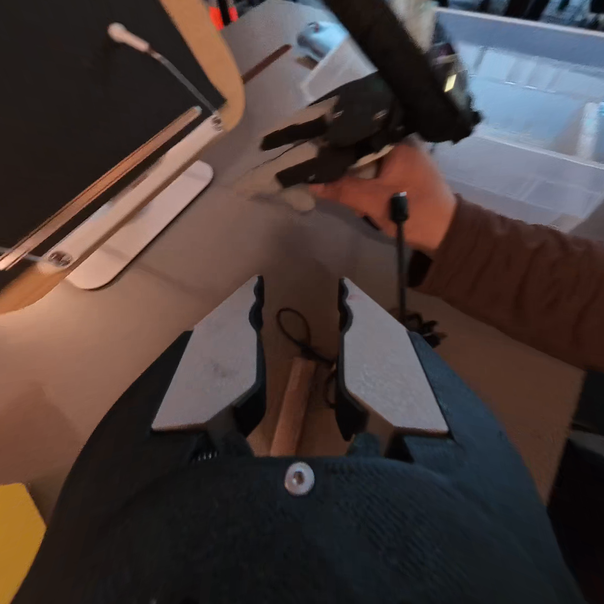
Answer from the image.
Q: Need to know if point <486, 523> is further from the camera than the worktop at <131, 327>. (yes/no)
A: No
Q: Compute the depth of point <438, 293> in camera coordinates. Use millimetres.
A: 242mm
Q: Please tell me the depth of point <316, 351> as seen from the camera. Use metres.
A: 0.250m
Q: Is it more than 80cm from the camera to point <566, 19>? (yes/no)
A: Yes
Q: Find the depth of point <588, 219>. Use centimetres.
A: 29.6cm
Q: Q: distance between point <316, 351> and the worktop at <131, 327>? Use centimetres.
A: 19.9cm
